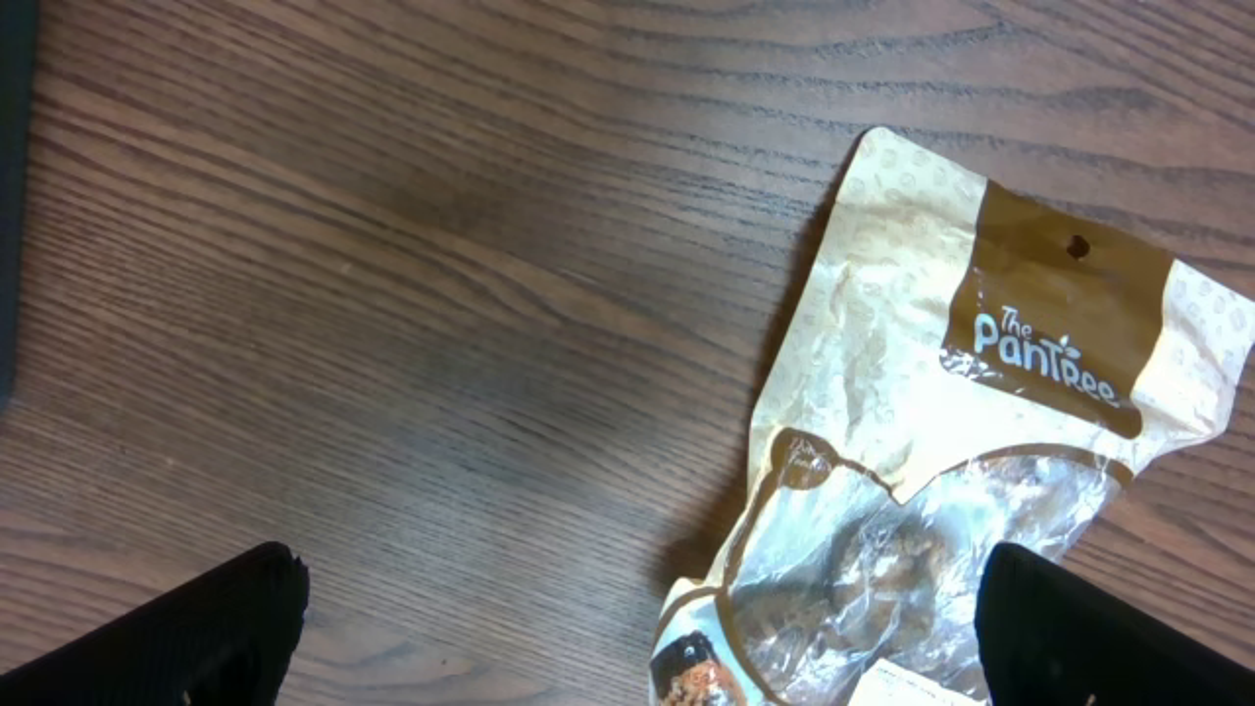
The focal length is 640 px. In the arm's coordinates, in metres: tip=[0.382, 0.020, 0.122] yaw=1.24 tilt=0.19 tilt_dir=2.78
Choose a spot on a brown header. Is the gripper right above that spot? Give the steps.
Brown header: pixel (1055, 306)
Where the gripper would land: (626, 356)
Offset right in the image ≈ 0.133 m
Offset up in the image ≈ 0.021 m
Image right, in the arm's axes = (cos(yaw), sin(yaw)) = (cos(1.24), sin(1.24)) = (0.325, 0.946)
Image up, in the arm's axes = (-sin(yaw), cos(yaw)) = (-0.946, 0.325)
Move = offset right × image right + offset up × image up = 0.133 × (0.325, 0.946) + 0.021 × (-0.946, 0.325) = (0.023, 0.133) m
Target = tip + move = (0.382, 0.020) + (0.023, 0.133) = (0.405, 0.153) m
Length of the move = √(0.023² + 0.133²) = 0.135 m
Lined up (within 0.02 m)? 0.135 ≥ 0.02, so no
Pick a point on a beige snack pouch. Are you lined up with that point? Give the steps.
Beige snack pouch: pixel (1012, 355)
Where the gripper would land: (626, 356)
Offset right in the image ≈ 0.118 m
Offset up in the image ≈ 0.008 m
Image right, in the arm's axes = (cos(yaw), sin(yaw)) = (cos(1.24), sin(1.24)) = (0.325, 0.946)
Image up, in the arm's axes = (-sin(yaw), cos(yaw)) = (-0.946, 0.325)
Move = offset right × image right + offset up × image up = 0.118 × (0.325, 0.946) + 0.008 × (-0.946, 0.325) = (0.031, 0.114) m
Target = tip + move = (0.382, 0.020) + (0.031, 0.114) = (0.413, 0.134) m
Length of the move = √(0.031² + 0.114²) = 0.118 m
Lined up (within 0.02 m)? 0.118 ≥ 0.02, so no
